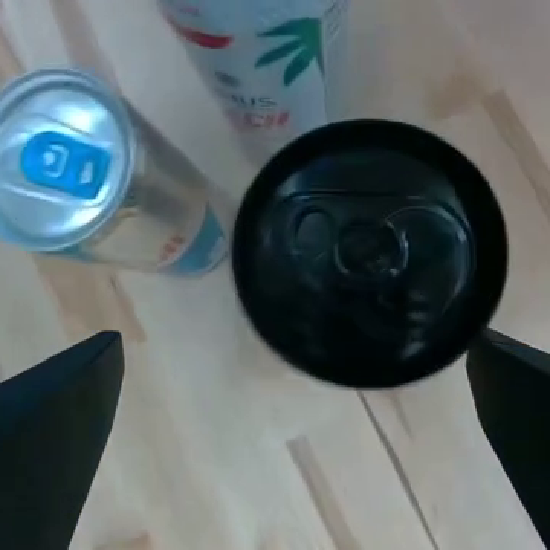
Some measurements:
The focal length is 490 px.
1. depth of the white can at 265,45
Roughly 0.126 metres
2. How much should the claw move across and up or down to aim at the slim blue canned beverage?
Left by 0.056 metres, up by 0.029 metres
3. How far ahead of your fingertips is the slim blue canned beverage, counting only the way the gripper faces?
Roughly 0.036 metres
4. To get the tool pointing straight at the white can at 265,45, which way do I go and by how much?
Left by 0.008 metres, up by 0.066 metres
